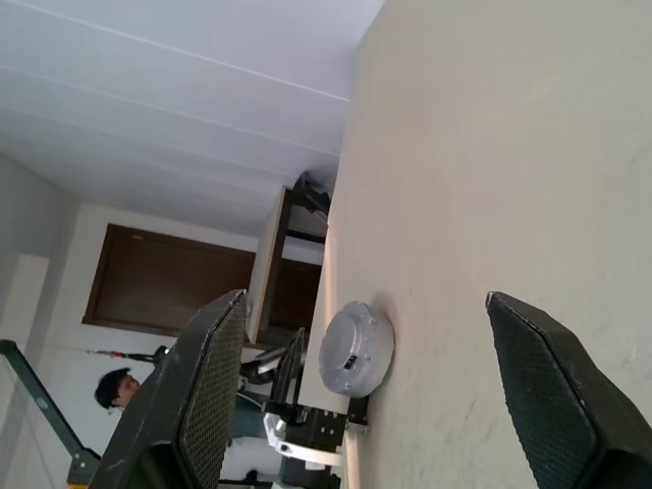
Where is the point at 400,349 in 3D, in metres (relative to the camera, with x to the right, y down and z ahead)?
(0.080, 0.105, 0.402)

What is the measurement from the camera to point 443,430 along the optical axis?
0.997 ft

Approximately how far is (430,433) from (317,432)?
13.3cm

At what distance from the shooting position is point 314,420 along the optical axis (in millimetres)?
410

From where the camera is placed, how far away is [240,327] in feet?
0.328

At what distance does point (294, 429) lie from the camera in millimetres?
411

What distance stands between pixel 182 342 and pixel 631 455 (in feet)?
0.254

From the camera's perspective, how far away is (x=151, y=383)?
7.1cm

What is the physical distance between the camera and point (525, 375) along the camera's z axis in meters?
0.085

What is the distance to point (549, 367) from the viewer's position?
0.247 feet

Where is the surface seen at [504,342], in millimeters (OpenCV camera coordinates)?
(44, 23, 96)

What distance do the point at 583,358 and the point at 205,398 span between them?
7.1cm

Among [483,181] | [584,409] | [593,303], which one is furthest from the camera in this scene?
[483,181]

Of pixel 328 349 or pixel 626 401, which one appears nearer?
pixel 626 401

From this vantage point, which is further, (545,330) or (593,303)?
(593,303)

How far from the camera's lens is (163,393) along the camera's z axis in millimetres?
68

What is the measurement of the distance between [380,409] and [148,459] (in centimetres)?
38.9

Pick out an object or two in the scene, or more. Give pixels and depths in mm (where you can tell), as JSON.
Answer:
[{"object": "person", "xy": [116, 389]}, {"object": "closed case", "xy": [356, 347], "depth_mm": 413}]
